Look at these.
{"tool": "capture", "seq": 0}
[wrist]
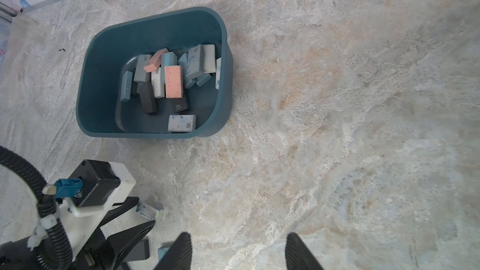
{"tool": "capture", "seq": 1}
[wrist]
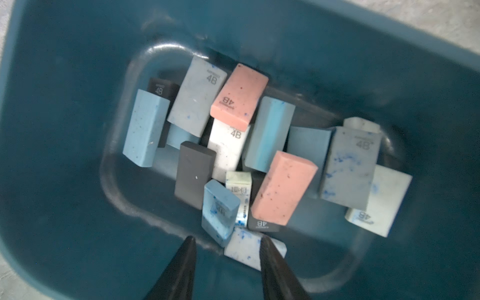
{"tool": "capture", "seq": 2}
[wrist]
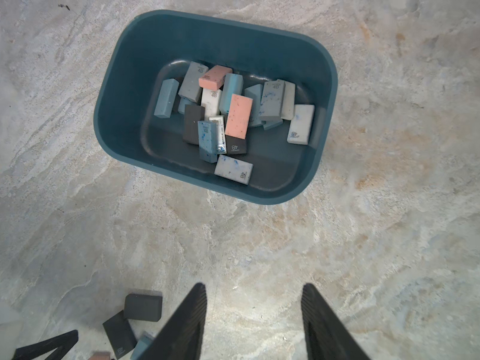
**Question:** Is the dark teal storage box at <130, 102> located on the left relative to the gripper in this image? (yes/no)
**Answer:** yes

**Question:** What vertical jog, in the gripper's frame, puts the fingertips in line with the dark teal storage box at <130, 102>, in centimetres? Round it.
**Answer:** 6 cm up

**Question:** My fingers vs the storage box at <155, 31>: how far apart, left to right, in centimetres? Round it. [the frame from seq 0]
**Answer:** 13 cm left

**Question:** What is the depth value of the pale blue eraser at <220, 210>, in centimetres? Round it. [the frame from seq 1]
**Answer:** 11 cm

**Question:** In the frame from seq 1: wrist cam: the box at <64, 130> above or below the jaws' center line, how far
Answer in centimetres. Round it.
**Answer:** 5 cm up

